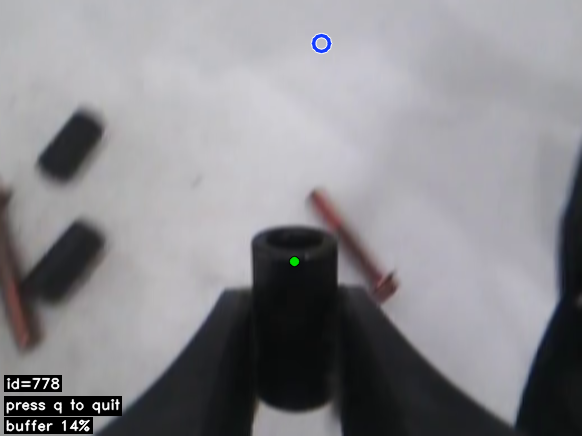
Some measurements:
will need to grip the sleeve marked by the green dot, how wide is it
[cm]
1.5 cm
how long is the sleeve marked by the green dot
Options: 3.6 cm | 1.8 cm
3.6 cm
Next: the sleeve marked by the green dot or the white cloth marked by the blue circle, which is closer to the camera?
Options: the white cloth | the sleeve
the sleeve
